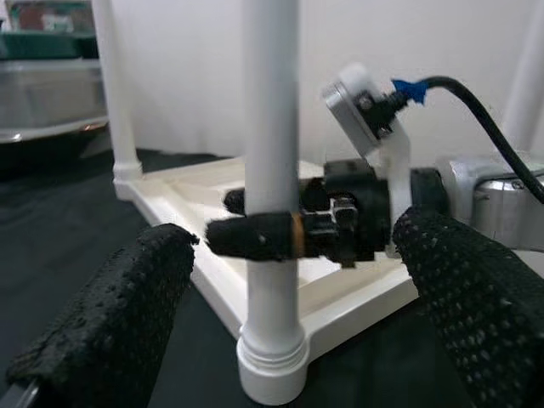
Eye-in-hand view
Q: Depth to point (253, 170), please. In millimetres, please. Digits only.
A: 187
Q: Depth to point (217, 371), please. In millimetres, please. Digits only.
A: 255
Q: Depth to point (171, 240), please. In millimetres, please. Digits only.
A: 87
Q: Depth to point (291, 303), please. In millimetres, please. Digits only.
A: 219
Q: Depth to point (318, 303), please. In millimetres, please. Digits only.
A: 288
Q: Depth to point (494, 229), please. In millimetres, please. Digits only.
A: 189
